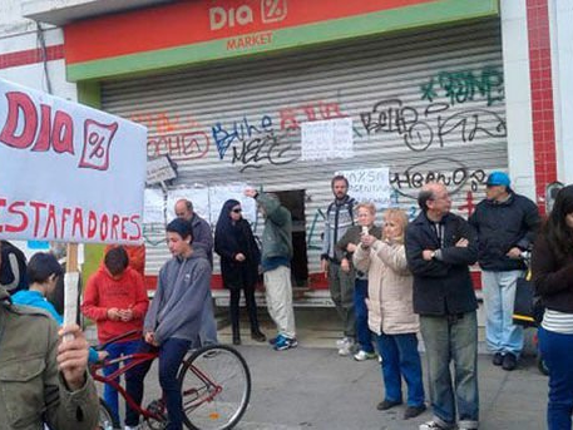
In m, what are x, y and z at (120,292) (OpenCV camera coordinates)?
(-1.37, 0.64, 5.78)

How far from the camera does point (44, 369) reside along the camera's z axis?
230 cm

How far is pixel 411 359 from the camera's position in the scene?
5980mm

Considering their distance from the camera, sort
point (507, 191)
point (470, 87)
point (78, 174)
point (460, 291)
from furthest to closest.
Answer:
point (470, 87), point (507, 191), point (460, 291), point (78, 174)

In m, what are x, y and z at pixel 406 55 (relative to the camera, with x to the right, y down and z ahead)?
(1.52, -2.02, 9.02)

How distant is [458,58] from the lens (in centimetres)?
874

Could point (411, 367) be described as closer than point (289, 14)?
Yes

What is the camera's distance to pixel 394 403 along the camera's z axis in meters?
6.28

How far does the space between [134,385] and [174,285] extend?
2.83 feet

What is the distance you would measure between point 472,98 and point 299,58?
239cm

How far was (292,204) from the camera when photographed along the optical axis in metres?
10.1

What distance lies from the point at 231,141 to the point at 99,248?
9.17ft

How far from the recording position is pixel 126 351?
575 centimetres

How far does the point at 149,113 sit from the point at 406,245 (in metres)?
6.23

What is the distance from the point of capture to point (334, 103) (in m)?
9.49

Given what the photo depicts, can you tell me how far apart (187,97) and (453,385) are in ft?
20.0

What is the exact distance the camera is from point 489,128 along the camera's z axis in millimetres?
8646

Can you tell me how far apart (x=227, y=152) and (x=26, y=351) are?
8051 mm

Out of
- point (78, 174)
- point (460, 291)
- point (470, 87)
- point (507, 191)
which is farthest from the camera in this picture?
point (470, 87)

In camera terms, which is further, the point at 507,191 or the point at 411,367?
the point at 507,191

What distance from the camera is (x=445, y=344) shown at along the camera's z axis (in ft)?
17.9

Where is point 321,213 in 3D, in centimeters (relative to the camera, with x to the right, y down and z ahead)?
(47, -2, 959)
